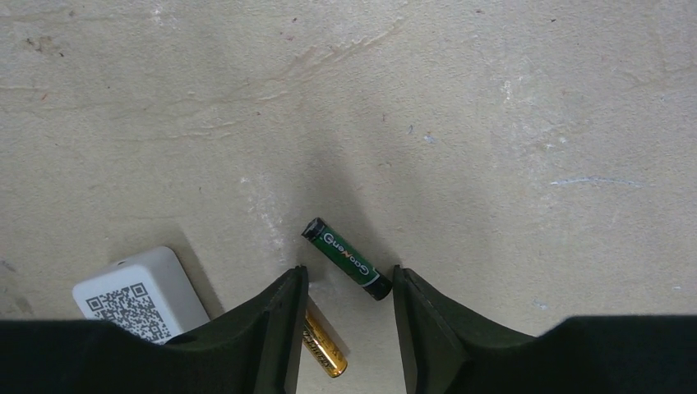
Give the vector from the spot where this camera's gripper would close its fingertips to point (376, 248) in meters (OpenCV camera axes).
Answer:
(0.011, -0.007, 0.003)

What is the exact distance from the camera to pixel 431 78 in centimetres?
13.2

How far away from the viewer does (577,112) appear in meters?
0.135

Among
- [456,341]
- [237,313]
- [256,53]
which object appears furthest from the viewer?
[256,53]

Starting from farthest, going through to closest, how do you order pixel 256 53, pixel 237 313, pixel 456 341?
pixel 256 53 > pixel 237 313 > pixel 456 341

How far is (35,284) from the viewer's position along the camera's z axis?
15.9 centimetres

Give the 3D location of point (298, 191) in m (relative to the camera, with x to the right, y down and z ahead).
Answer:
(-0.023, -0.004, 0.145)

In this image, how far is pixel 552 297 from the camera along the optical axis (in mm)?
156

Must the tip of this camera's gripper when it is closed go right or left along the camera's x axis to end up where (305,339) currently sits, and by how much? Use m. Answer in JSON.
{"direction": "left", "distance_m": 0.019}

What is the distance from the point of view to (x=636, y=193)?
0.469 ft

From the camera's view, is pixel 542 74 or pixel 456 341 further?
pixel 542 74

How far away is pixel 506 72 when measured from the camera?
0.131 m

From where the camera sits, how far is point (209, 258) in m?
0.154

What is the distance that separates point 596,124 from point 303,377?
6.58 inches

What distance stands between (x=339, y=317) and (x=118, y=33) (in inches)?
5.60

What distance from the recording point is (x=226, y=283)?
15.7 centimetres

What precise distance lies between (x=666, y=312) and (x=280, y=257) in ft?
0.568

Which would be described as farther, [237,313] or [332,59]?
[332,59]

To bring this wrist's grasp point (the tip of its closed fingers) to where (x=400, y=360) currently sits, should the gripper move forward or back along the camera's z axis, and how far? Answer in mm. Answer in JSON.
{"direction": "forward", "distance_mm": 19}

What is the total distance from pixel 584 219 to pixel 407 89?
0.091 m

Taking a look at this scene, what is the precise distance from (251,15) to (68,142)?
0.089 meters

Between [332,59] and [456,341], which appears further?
[332,59]

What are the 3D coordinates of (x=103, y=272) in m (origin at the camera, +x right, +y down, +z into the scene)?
(-0.098, 0.027, 0.137)

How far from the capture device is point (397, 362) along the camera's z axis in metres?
0.167

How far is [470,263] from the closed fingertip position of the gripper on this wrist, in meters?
0.051

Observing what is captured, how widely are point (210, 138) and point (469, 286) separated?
0.124 meters

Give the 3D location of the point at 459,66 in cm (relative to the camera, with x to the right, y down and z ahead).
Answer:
(3.8, -5.0, 13.1)
